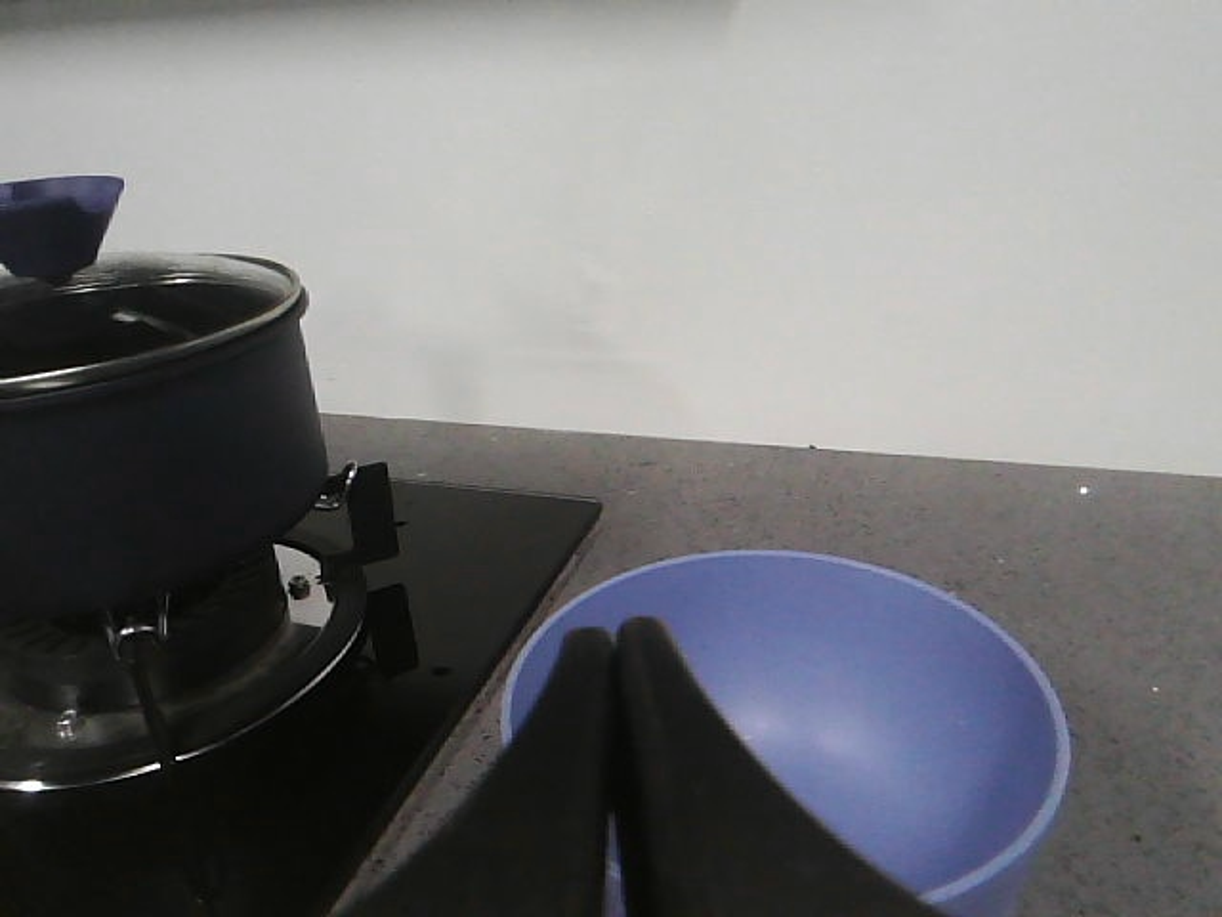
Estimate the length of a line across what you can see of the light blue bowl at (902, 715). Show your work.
Physical size ≈ 14.8 cm
Edges: (568, 603), (1060, 797)
Size in the image = sqrt((1060 - 568)^2 + (797 - 603)^2) = 529 px
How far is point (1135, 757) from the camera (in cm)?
32.6
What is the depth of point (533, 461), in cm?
58.1
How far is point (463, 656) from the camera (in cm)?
39.3
